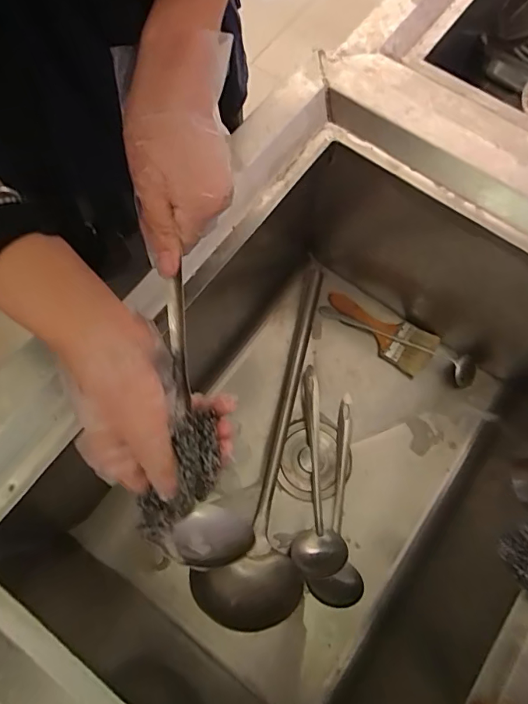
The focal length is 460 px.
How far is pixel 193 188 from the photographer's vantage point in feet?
0.869

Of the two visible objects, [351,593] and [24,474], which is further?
[351,593]

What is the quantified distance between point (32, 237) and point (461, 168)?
439 mm

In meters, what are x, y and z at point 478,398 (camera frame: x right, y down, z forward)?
(0.313, 0.068, 0.676)

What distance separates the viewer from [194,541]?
0.276 metres

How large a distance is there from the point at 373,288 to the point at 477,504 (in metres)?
0.337

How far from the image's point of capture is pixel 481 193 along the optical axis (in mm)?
492

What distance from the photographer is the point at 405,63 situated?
0.556 m

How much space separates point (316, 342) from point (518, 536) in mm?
397

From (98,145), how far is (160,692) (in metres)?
0.573

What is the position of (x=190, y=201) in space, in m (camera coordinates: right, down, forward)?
(-0.042, -0.086, 0.266)

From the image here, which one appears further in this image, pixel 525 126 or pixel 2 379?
pixel 525 126

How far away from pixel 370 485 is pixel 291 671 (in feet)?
0.810

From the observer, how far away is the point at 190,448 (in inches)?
10.32

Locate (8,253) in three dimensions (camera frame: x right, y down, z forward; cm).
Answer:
(-14.0, -5.4, 25.4)

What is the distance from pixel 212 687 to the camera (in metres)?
0.548

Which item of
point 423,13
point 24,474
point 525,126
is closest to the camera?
point 24,474

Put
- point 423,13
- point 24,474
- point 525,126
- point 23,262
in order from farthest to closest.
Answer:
1. point 423,13
2. point 525,126
3. point 24,474
4. point 23,262

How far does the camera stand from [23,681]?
1.108ft

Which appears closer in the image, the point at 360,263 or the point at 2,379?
the point at 2,379

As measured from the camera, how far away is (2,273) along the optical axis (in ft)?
0.824

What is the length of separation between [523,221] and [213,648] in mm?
609

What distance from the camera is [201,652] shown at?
1.859 feet
